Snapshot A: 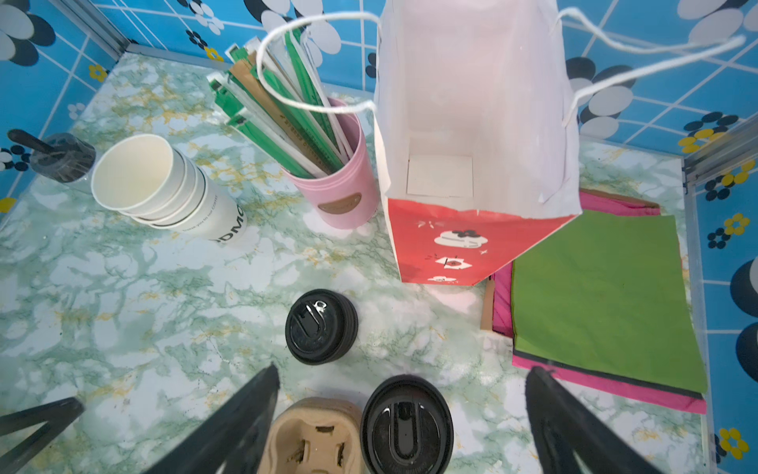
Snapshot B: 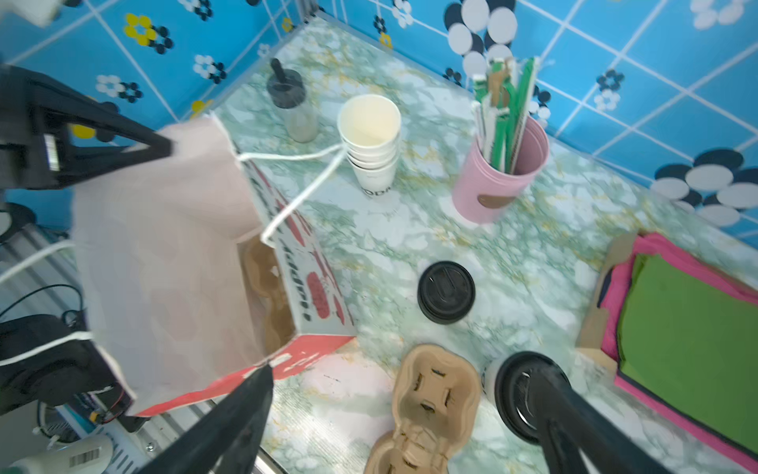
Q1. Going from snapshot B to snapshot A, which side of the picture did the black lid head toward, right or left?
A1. left

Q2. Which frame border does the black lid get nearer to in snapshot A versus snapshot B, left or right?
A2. left

